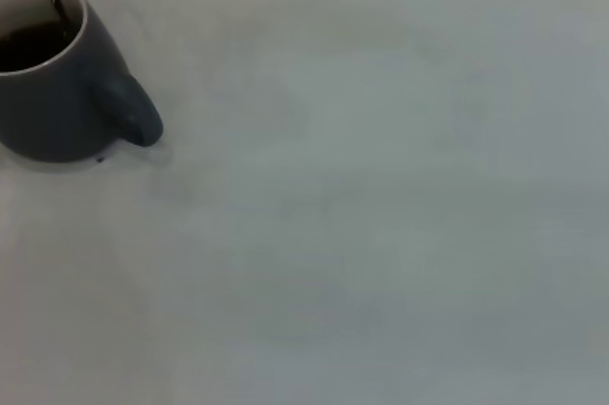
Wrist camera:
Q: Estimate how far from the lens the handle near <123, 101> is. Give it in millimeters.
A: Approx. 508mm.
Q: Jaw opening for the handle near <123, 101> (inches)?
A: Approx. 1.1in.
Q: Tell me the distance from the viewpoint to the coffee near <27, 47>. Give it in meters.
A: Approx. 0.515m.
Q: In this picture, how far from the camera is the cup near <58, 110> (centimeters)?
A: Approx. 48.3cm.
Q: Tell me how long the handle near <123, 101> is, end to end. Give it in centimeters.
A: Approx. 5.6cm.
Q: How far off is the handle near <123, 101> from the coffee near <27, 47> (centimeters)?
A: Approx. 6.8cm.
